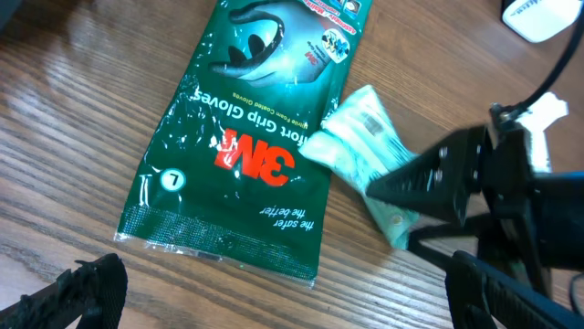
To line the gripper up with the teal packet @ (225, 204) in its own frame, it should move 5 centimetres left and 4 centimetres down.
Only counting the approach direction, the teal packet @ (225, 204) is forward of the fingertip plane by 10 centimetres.
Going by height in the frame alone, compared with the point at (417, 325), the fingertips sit higher.
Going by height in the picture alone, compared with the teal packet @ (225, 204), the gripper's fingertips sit lower.
